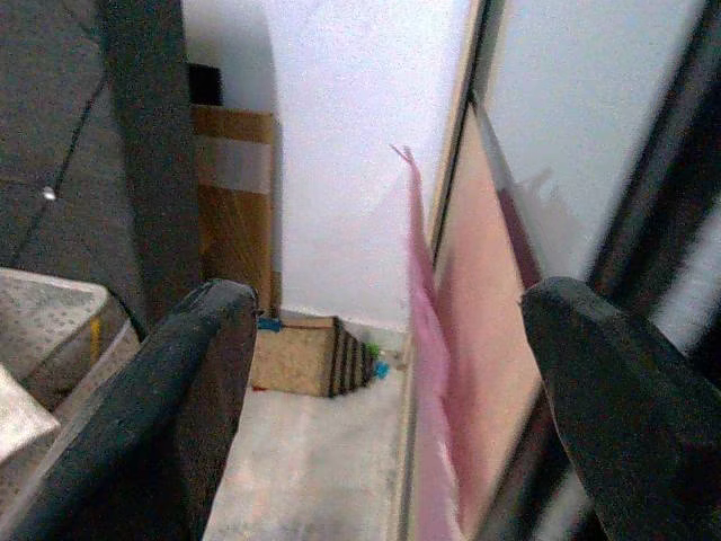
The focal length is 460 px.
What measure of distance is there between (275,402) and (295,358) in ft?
0.346

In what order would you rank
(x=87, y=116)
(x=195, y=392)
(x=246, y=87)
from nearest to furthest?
(x=195, y=392)
(x=87, y=116)
(x=246, y=87)

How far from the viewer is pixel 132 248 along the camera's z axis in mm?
682

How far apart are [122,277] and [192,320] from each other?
0.722 m

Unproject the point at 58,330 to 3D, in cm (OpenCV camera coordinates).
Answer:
(-42.4, 8.9, 63.7)

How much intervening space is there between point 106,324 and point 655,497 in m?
0.756

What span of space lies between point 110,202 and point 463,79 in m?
0.632

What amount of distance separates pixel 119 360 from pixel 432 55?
0.762m

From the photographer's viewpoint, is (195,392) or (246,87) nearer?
(195,392)

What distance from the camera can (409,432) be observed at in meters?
0.884

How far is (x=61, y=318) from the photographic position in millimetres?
665

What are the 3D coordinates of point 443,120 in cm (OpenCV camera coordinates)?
(16.4, -29.3, 90.8)

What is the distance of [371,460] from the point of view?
920 millimetres

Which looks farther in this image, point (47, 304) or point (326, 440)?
point (326, 440)

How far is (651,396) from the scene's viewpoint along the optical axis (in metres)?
0.062

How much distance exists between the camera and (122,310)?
0.717 m

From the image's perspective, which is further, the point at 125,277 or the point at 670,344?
the point at 125,277

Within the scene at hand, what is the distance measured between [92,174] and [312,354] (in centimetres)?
58.9

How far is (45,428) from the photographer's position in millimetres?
493

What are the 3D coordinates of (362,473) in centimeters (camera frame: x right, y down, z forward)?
(0.2, 40.5, 89.5)

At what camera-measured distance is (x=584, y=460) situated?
8.0cm

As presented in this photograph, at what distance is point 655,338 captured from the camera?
0.071m

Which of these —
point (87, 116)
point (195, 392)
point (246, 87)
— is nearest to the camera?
point (195, 392)
